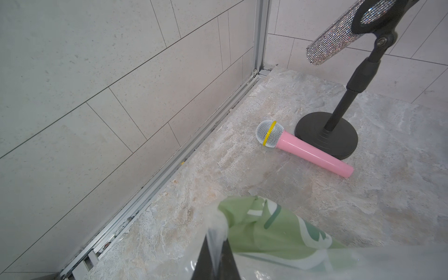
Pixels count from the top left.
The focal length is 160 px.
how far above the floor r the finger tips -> around 6.9 inches
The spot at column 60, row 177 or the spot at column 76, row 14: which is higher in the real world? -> the spot at column 76, row 14
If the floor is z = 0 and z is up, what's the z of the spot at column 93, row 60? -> around 7.8 inches
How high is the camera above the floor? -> around 11.1 inches
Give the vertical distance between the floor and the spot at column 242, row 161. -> around 0.0 inches
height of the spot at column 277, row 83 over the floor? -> around 0.0 inches
